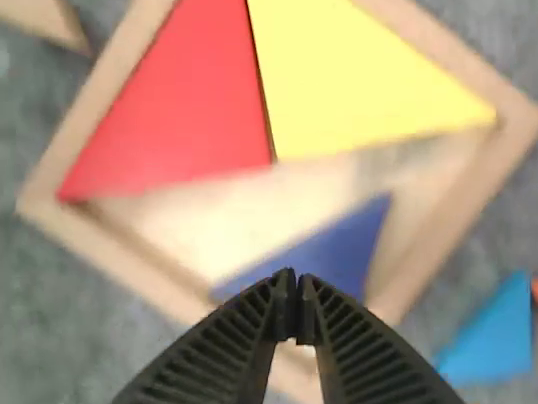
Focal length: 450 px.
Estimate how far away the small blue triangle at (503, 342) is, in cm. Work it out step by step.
Real size ≈ 2.5 cm
Endpoints: (475, 316), (531, 368)
Size in pixels = sqrt((531 - 475)^2 + (368 - 316)^2) = 76 px
Distance from the camera = focal length * real size / size in pixels = 450 * 2.5 / 76 = 14.8 cm
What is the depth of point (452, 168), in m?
0.149
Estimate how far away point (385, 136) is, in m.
0.141
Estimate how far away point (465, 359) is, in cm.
15.6
